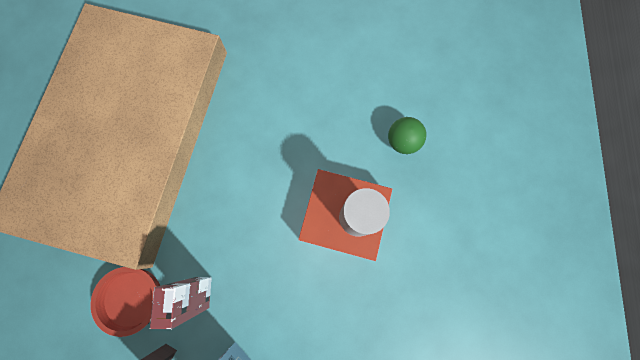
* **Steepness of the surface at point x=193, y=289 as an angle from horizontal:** 90°
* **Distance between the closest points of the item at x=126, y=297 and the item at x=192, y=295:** 3.0 centimeters
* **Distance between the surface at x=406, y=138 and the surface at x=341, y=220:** 11.1 centimeters
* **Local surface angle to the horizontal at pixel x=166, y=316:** 2°
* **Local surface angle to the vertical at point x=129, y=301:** 90°
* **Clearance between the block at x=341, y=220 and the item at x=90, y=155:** 14.2 centimeters
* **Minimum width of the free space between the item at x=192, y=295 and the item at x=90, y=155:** 4.6 centimeters
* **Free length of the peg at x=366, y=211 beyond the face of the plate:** 6.3 centimeters
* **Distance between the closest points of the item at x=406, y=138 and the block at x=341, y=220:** 4.3 centimeters
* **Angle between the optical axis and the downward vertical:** 11°
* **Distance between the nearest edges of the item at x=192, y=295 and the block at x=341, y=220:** 9.9 centimeters
